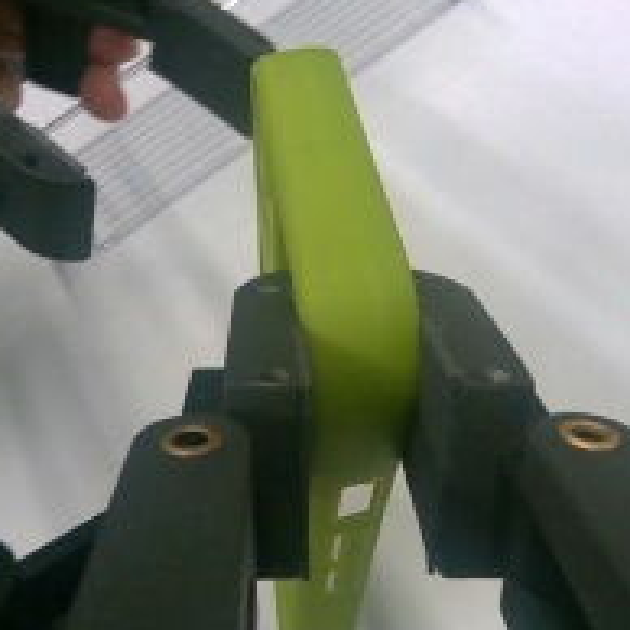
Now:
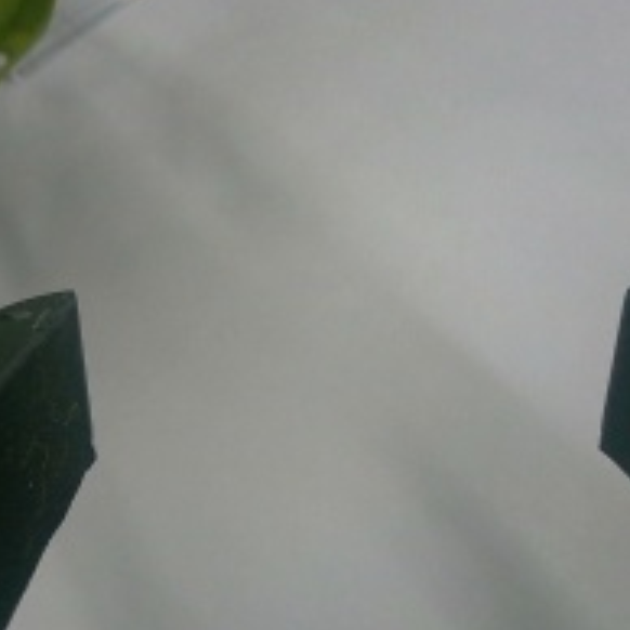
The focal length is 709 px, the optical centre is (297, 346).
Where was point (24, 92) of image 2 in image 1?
[113, 262]
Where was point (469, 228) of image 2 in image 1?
hidden
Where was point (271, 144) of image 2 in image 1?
hidden
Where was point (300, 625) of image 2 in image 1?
out of view
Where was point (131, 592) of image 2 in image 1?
out of view
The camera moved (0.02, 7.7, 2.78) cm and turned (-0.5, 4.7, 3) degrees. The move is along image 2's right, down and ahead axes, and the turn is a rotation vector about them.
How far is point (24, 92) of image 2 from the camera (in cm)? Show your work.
Match in image 1: (113, 262)
Lens distortion: small
Without the rotation = (113, 262) rotated by (0.5, -4.7, -3) degrees = (45, 265)
Shift in y = 265 − 92 = 173 px
Pixels from centre = 265 − 346 = -81 px
Depth = (focal length × move down − pixels from centre × move ahead) ÷ shift = (709 × 7.7 − (-81) × 2.78) ÷ 173 = (5459.3 − (-225.18)) ÷ 173 = 5684.48 ÷ 173 = 32.9 cm
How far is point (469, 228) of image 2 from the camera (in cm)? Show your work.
Match in image 1: hidden, so can't triangulate
Depth by eye ≈ 21.0 cm
